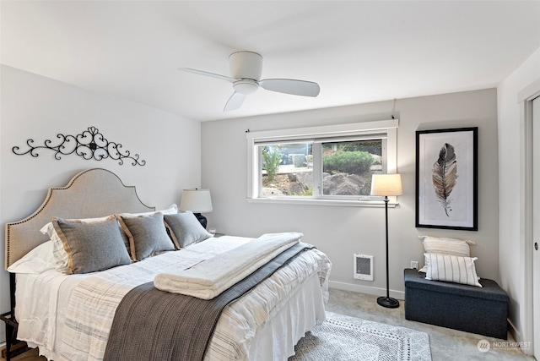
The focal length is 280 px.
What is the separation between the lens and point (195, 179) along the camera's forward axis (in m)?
4.41

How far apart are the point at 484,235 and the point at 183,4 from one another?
11.2 ft

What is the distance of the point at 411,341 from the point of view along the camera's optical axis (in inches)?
94.3

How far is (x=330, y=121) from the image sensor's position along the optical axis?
12.0ft

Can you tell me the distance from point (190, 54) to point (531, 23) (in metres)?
2.23

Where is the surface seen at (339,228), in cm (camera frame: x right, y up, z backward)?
(89, -62, -360)

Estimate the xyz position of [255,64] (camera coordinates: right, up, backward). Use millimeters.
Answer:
(-108, 847, -2055)

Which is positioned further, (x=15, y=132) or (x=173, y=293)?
(x=15, y=132)

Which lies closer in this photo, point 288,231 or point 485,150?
point 485,150

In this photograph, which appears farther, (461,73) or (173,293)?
(461,73)

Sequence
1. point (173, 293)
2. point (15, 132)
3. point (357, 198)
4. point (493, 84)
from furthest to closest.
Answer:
1. point (357, 198)
2. point (493, 84)
3. point (15, 132)
4. point (173, 293)

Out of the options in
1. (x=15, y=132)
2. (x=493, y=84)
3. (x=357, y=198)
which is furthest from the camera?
(x=357, y=198)

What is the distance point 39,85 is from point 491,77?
13.5ft

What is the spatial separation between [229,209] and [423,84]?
9.71ft

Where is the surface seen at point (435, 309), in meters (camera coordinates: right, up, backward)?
(1.58, -1.23, -2.67)

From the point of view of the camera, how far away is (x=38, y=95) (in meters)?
2.51

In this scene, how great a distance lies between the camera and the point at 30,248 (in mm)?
2342

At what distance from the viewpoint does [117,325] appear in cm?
158

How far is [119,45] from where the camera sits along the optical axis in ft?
6.48

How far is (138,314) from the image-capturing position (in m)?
1.56

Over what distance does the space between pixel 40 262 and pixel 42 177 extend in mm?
787

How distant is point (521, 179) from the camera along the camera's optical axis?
7.58ft

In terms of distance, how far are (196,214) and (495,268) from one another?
3.63 metres
